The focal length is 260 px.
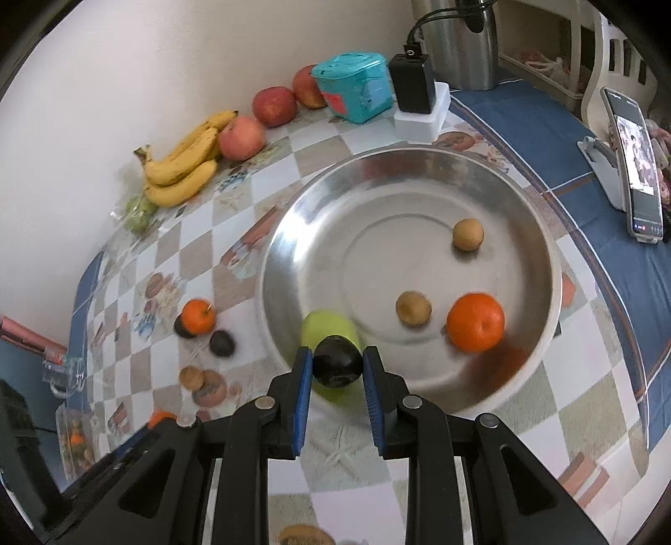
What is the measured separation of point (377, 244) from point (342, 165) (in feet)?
0.269

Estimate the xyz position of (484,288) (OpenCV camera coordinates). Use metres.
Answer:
(0.113, 0.000, 0.170)

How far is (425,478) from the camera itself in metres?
0.046

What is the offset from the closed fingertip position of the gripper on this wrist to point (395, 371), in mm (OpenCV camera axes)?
(42, 22, 43)

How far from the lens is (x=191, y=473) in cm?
4.8

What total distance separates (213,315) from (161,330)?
11.2 cm

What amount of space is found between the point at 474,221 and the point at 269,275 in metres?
0.169

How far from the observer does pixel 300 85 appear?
0.304 metres

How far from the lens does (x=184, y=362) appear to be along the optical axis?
0.796 ft

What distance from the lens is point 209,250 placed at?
0.290 m

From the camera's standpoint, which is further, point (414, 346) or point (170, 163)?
point (170, 163)

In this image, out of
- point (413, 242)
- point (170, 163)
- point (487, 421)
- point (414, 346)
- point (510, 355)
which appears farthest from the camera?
point (170, 163)

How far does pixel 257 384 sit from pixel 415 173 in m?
0.237

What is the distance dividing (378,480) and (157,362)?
0.281 meters

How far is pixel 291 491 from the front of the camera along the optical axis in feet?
0.519

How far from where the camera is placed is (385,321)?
18.9 centimetres

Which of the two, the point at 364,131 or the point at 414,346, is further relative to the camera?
the point at 364,131

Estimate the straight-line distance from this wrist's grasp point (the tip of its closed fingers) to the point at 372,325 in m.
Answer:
0.069

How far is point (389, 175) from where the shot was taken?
22.2 centimetres

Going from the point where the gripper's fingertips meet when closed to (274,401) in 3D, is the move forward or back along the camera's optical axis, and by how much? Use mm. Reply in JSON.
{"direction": "back", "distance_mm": 51}

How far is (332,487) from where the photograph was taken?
5.96 inches

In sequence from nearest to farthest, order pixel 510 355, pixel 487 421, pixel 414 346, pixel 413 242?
1. pixel 487 421
2. pixel 510 355
3. pixel 414 346
4. pixel 413 242

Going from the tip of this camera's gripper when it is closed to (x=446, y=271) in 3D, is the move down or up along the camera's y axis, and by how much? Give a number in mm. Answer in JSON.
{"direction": "up", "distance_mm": 50}

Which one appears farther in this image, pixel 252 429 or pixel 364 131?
pixel 364 131

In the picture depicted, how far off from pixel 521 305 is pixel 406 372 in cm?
9.9

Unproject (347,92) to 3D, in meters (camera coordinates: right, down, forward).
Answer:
(0.016, -0.236, 0.244)

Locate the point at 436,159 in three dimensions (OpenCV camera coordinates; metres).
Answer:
(0.091, -0.116, 0.196)
